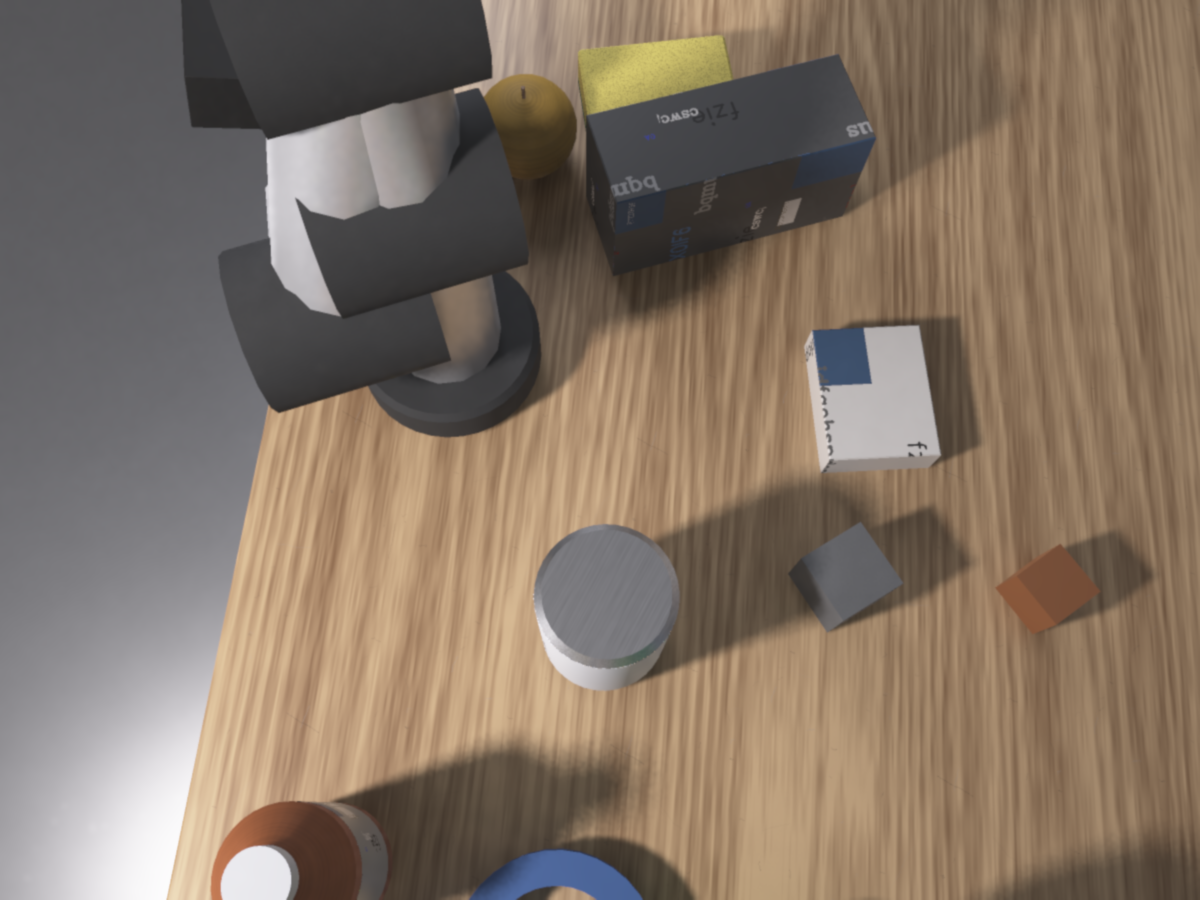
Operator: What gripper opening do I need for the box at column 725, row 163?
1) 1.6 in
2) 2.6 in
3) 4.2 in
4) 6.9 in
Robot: 3)
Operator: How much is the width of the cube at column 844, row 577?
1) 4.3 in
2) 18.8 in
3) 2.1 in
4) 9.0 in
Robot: 3)
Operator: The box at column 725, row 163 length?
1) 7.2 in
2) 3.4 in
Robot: 1)
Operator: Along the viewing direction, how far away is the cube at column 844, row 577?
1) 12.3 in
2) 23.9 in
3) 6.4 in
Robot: 2)
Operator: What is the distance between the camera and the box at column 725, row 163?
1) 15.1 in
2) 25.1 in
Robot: 2)
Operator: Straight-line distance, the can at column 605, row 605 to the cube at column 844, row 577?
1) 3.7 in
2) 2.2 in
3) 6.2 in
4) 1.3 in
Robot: 3)
